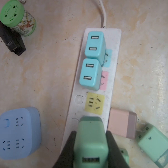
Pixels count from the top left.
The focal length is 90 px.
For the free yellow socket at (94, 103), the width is 1.3 inches.
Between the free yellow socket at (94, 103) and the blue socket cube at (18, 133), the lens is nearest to the free yellow socket.
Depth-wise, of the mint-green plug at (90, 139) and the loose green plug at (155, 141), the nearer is the mint-green plug.
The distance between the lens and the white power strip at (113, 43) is 7.3 inches.
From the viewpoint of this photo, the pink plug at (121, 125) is 6.4 inches away.
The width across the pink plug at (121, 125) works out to 1.8 inches.
